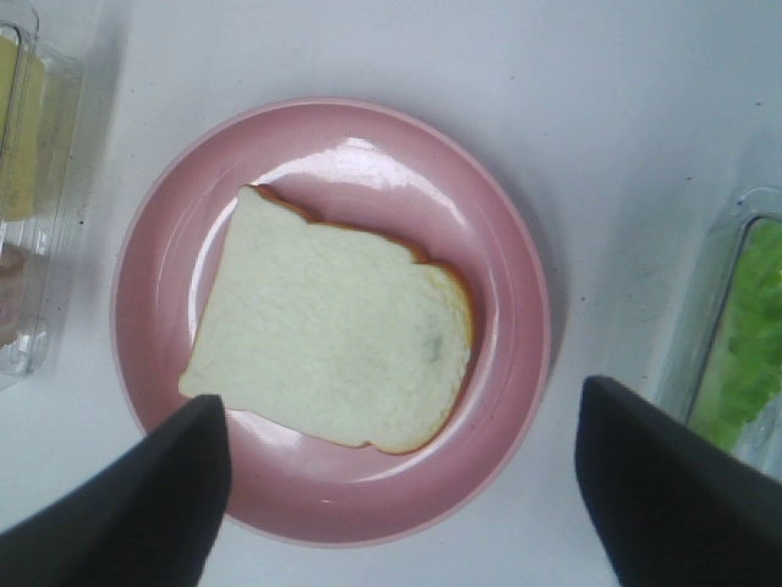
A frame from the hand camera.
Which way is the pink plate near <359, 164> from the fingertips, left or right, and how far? Just about 1.1 cm to the left.
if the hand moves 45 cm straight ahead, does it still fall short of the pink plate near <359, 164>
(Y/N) N.
